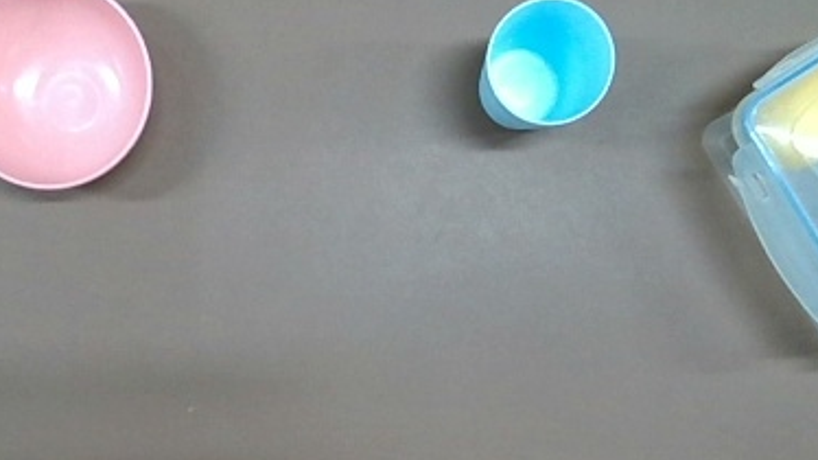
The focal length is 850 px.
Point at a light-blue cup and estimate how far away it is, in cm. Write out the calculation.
Pixel: (552, 60)
Opposite edges: (484, 62), (615, 62)
Size in pixels = 615 - 484 = 131 px
Actual size ≈ 8.7 cm
Depth = focal length × actual size / size in pixels = 850 × 8.7 / 131 = 56.5 cm
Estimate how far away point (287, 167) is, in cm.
58.8
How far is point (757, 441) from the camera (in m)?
0.596
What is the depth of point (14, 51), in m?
0.564
